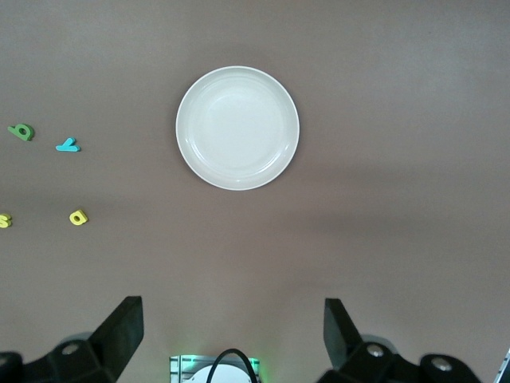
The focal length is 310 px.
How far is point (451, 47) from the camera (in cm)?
49.3
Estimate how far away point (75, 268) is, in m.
0.592
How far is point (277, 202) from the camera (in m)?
0.564
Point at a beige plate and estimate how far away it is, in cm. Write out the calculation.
Position in the image: (237, 126)
Edge pixels: (238, 66), (238, 190)
Span in pixels = 190 − 66 = 124 px
True span ≈ 19.9 cm
Distance = focal length × true span ÷ span in pixels = 310 × 19.9 ÷ 124 = 49.8 cm
